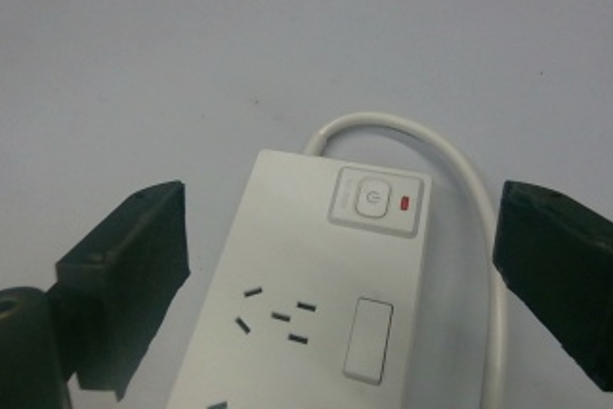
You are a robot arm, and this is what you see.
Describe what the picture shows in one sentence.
A white power strip with a curved white cable lies on a pale surface between two dark gripper fingers.
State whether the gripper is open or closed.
Open
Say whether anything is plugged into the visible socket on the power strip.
No, it's empty
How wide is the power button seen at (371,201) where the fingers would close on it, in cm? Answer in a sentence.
The power button seen at (371,201) is approximately 1.3 centimetres in width.
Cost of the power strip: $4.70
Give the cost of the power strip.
$4.70
